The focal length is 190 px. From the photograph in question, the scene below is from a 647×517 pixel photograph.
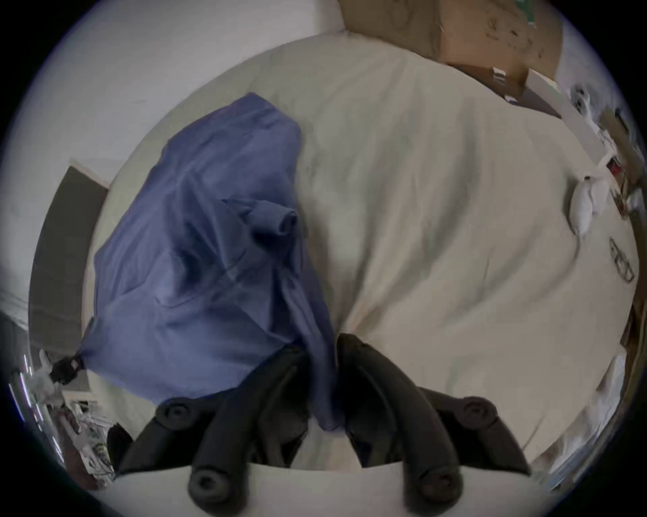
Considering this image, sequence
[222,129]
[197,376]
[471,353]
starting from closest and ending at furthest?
1. [471,353]
2. [197,376]
3. [222,129]

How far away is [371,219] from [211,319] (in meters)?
0.139

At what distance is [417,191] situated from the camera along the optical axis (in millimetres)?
125

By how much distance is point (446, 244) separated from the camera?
0.363ft

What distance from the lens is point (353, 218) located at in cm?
12.9

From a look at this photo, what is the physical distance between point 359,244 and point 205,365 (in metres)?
0.152

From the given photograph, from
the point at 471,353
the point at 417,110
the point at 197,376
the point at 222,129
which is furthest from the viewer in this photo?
the point at 222,129

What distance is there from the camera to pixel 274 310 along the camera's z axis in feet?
0.380

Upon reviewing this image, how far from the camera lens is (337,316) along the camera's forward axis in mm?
114

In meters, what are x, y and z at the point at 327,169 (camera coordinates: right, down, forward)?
(0.003, -0.073, 0.146)

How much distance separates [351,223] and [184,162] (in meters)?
0.232

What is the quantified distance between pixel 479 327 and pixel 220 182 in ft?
0.800

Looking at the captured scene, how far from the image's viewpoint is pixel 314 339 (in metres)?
0.100

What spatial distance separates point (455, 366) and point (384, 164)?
15.4cm

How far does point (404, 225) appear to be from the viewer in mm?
120

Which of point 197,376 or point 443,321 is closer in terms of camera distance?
point 443,321

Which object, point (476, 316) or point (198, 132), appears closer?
point (476, 316)

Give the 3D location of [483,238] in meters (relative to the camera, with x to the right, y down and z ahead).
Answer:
(0.115, -0.015, 0.106)

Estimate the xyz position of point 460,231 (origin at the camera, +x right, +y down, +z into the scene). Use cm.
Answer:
(9.6, -1.9, 11.1)

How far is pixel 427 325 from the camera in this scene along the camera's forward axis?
10.0 centimetres

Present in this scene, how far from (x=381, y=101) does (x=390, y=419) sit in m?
0.264

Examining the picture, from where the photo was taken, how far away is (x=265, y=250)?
0.414 ft

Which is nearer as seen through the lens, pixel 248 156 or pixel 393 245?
pixel 393 245
